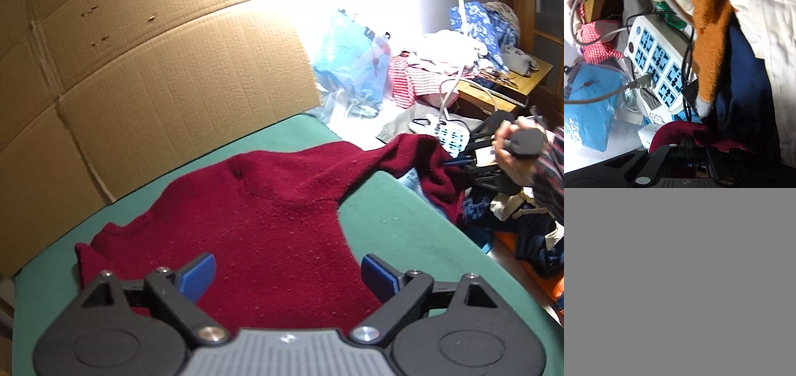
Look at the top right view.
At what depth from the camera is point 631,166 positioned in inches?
2.62

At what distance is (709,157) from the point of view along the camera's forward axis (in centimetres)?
8.0

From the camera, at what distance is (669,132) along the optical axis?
0.159 meters

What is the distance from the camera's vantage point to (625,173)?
0.193 feet

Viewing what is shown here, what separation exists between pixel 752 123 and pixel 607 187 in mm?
88

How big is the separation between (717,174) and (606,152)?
41.1 centimetres

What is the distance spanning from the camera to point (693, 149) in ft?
0.327

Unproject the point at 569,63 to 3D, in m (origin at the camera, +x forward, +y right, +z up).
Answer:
(0.422, -0.413, 0.124)

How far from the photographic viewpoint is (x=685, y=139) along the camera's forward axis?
0.382ft

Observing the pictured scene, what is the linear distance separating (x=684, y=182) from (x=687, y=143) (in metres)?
0.056

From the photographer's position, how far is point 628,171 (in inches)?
2.42

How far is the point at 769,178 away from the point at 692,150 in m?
0.060

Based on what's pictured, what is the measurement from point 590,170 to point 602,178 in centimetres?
1.1

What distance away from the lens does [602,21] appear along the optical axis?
22.6 cm

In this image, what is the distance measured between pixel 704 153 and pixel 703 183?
0.043 metres

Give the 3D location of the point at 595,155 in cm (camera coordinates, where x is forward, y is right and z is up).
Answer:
(35.9, -25.8, -18.0)

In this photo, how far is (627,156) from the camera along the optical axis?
0.260 ft

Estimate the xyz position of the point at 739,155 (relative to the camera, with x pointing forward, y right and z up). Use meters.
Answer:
(0.078, 0.036, -0.037)
